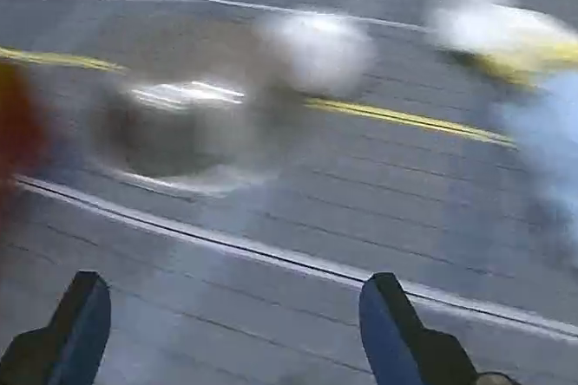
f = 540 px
<question>Suppose the image is cut down the middle and the two halves trade places. Would the part of the steel bowl at (200, 110) then sit in the right-hand half?
Options: no | yes</question>
<answer>yes</answer>
<question>Which side should I shove the steel bowl at (200, 110) from, right or left, so it slides out of the frame across the closer side edge?
Options: left | right</question>
<answer>right</answer>
